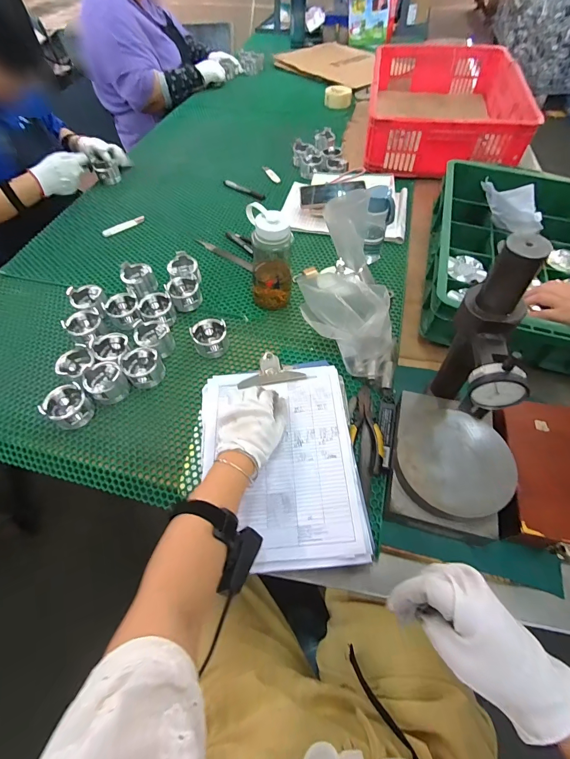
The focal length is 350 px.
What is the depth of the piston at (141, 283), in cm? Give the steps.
Endpoints: (125, 262), (143, 297)
Real size ≈ 8.4 cm
Size in the image = √((143 − 125)² + (297 − 262)²) = 39 px
Depth = focal length × real size ÷ size in the image = 350 × 8.4 ÷ 39 = 75.4 cm
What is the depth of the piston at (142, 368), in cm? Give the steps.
Endpoints: (130, 350), (156, 387)
Real size ≈ 7.9 cm
Size in the image = √((156 − 130)² + (387 − 350)²) = 45 px
Depth = focal length × real size ÷ size in the image = 350 × 7.9 ÷ 45 = 61.4 cm
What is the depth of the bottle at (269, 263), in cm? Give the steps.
Endpoints: (259, 203), (268, 310)
Real size ≈ 20.2 cm
Size in the image = √((268 − 259)² + (310 − 203)²) = 107 px
Depth = focal length × real size ÷ size in the image = 350 × 20.2 ÷ 107 = 66.1 cm
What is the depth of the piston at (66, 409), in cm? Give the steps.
Endpoints: (50, 391), (85, 426)
Real size ≈ 8.1 cm
Size in the image = √((85 − 50)² + (426 − 391)²) = 49 px
Depth = focal length × real size ÷ size in the image = 350 × 8.1 ÷ 49 = 57.9 cm
